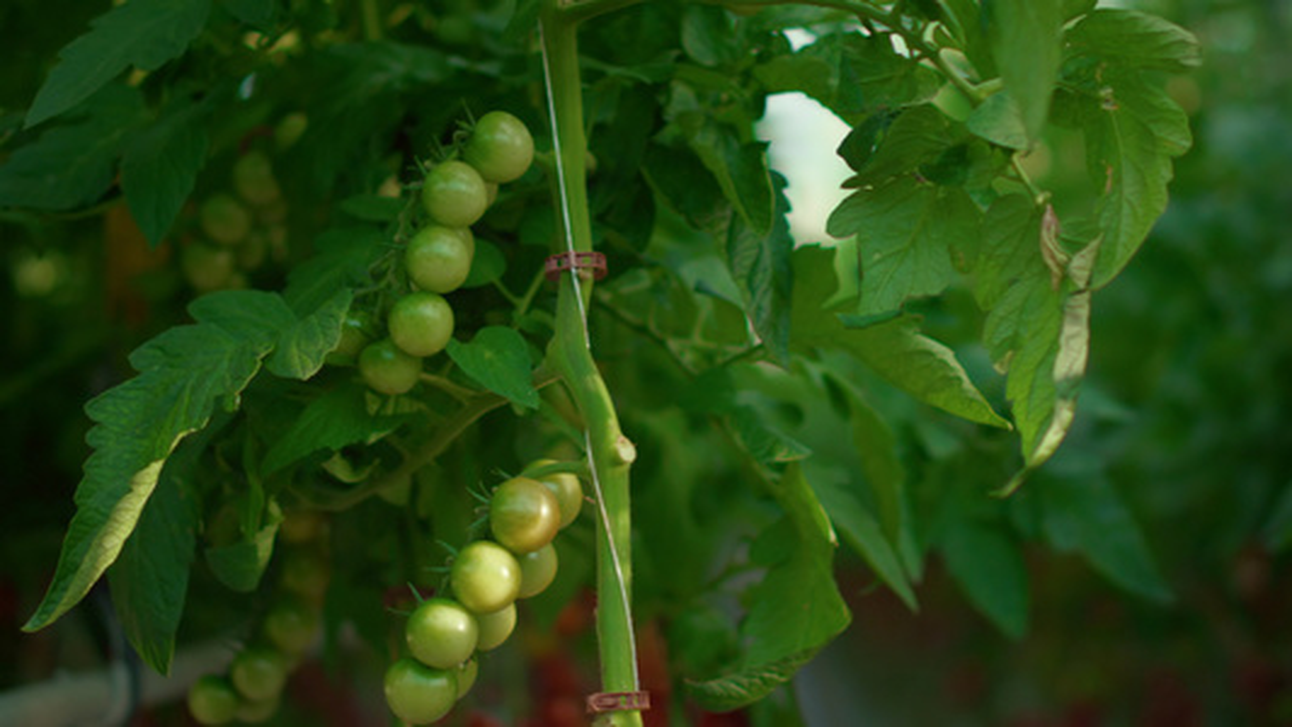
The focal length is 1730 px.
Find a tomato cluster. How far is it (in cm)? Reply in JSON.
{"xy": [435, 258], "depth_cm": 71.1}
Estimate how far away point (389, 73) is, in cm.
86.7
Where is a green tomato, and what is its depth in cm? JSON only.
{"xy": [524, 514], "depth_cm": 67.6}
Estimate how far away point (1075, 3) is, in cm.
68.7
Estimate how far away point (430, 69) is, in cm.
87.2
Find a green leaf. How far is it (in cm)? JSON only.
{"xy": [166, 422], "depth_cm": 67.2}
